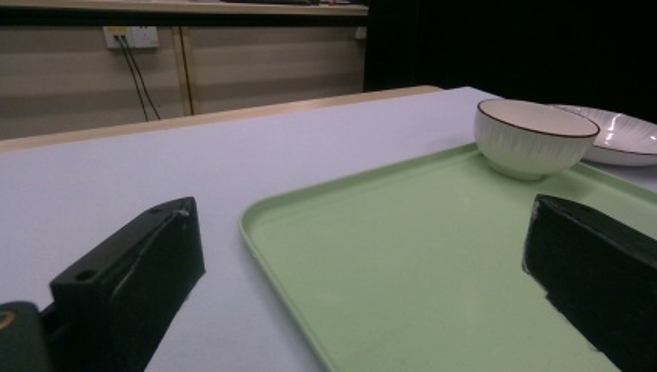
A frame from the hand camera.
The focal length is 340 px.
Q1. What margin of depth does point column 479, row 112 have over point column 417, row 241?
Options: 0.4 inches | 3.9 inches | 0.8 inches | 1.8 inches
A1. 3.9 inches

Q2. What margin of depth does point column 372, row 84 have over point column 217, row 273?
Options: 90.6 inches | 153.6 inches | 53.4 inches
A2. 53.4 inches

Q3. What margin of depth does point column 158, row 117 have over point column 276, row 343?
Options: 48.7 inches | 16.7 inches | 28.5 inches | 9.7 inches
A3. 48.7 inches

Q4. What's the depth to point column 352, row 117?
Options: 37.0 inches | 19.9 inches
A4. 19.9 inches

Q5. Please determine how far apart point column 479, row 112 and point column 352, row 117 are.
Options: 7.6 inches | 13.6 inches
A5. 7.6 inches

Q6. What is the direct line distance between point column 276, row 343 and point column 158, row 117?
Options: 57.8 inches | 40.9 inches
A6. 57.8 inches

